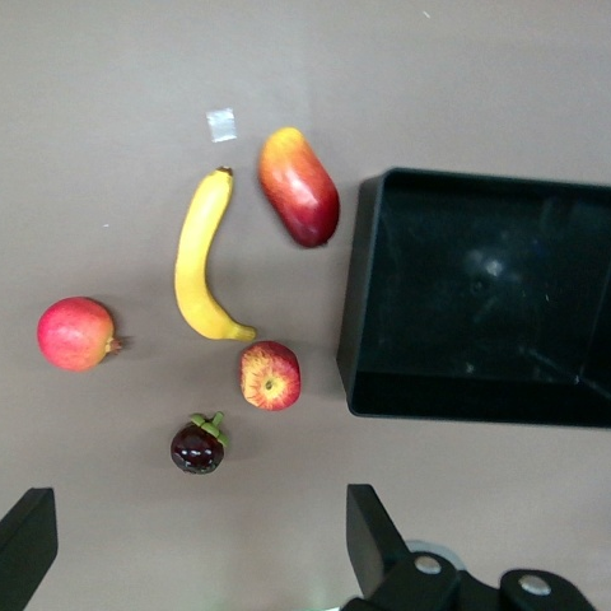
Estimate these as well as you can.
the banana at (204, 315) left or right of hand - left
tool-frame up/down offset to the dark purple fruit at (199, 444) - down by 12.2 cm
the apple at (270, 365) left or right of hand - right
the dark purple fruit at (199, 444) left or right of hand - left
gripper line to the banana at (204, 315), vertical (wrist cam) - up by 2.6 cm
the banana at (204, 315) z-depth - 53.0 cm
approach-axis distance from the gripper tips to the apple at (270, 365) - 35.1 cm
